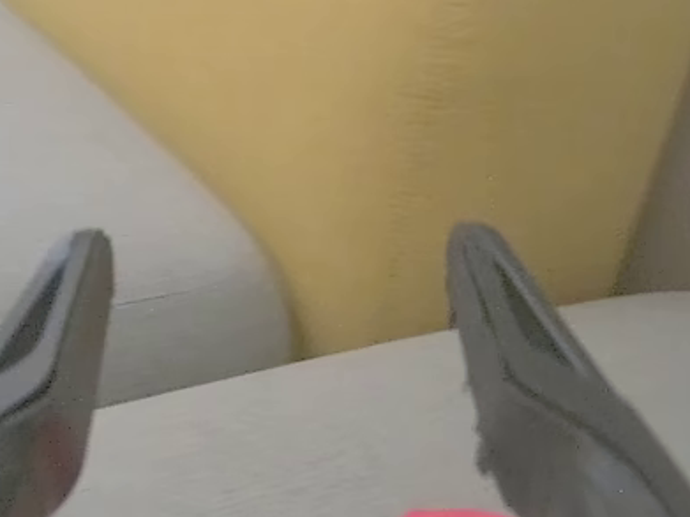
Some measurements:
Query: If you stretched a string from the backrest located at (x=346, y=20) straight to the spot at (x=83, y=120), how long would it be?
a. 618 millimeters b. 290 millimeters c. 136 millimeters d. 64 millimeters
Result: b.
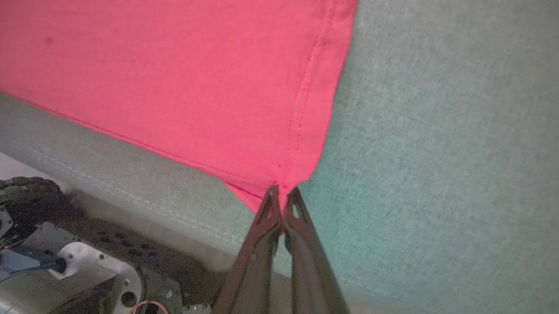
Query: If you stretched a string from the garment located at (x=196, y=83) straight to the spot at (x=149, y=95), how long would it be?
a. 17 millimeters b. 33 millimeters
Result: b.
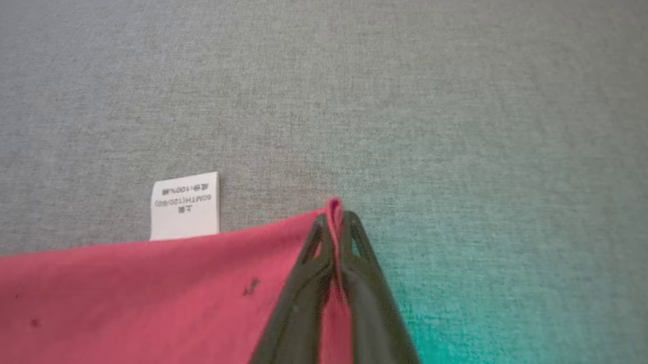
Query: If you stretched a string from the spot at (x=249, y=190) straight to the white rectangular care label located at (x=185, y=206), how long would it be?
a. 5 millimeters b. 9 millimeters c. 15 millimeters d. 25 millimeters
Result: d.
